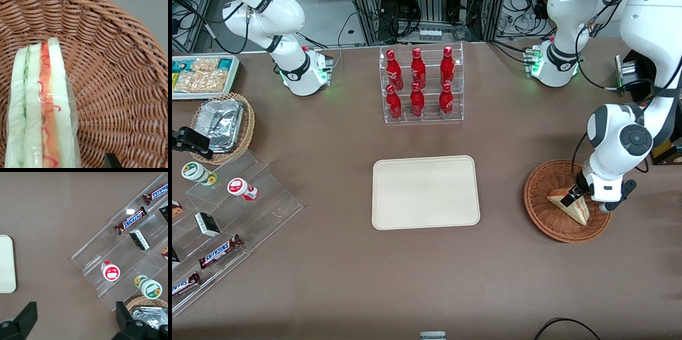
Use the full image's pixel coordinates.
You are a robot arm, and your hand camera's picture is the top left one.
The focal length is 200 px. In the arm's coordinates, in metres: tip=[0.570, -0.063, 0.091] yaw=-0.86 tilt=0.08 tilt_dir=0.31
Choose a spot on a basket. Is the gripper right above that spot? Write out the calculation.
Basket: at (128, 94)
Spot straight below the gripper: (46, 156)
Offset right in the picture ≈ 0.095 m
Offset up in the picture ≈ 0.040 m
Picture right, in the arm's axes = (cos(yaw), sin(yaw)) = (cos(-0.86), sin(-0.86)) = (0.652, -0.758)
Picture up, in the arm's axes = (-sin(yaw), cos(yaw)) = (0.758, 0.652)
Move = offset right · picture right + offset up · picture up = 0.095 · (0.652, -0.758) + 0.040 · (0.758, 0.652) = (0.092, -0.046) m
Goal = tip + move = (0.570, -0.063) + (0.092, -0.046) = (0.662, -0.109) m
Distance to move = √(0.092² + (-0.046)²) = 0.103 m
Lined up (within 0.02 m)? 0.103 ≥ 0.02, so no
